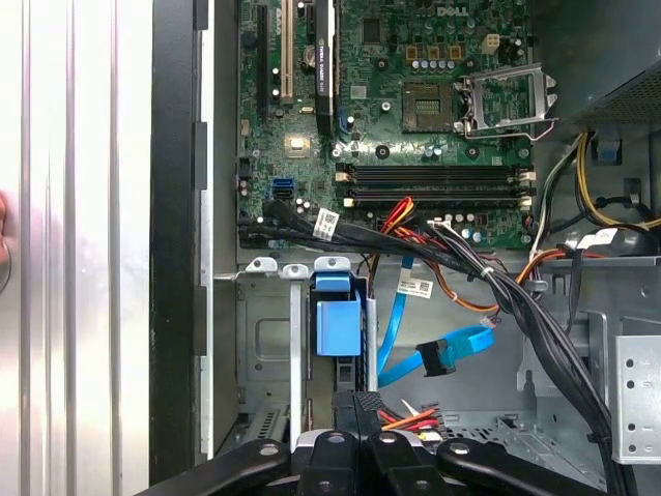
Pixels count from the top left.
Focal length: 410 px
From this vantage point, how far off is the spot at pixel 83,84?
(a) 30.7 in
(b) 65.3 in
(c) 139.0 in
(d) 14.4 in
d
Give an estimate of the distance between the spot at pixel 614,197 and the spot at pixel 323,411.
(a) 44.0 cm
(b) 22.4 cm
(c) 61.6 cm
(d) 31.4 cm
d
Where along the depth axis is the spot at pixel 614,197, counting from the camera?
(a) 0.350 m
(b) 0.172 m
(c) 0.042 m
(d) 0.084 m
a
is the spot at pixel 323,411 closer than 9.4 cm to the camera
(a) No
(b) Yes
a
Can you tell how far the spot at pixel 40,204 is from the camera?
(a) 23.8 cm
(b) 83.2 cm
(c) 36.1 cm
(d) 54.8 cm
c
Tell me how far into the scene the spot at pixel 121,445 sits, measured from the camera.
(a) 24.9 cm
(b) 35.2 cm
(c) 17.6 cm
b
